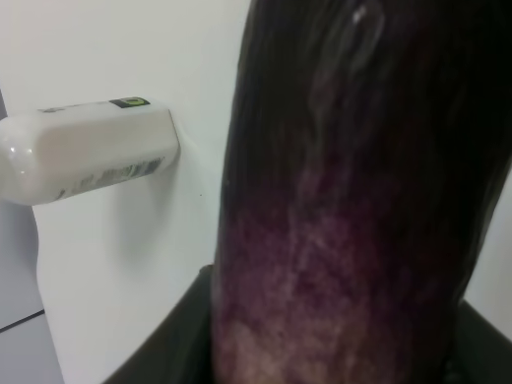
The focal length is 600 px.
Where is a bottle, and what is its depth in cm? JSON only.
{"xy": [79, 150], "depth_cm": 34.5}
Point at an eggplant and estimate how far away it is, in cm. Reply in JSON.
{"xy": [373, 155], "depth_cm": 6.9}
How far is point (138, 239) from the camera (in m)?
0.460
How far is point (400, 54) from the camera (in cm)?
6.6
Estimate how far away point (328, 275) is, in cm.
7.3
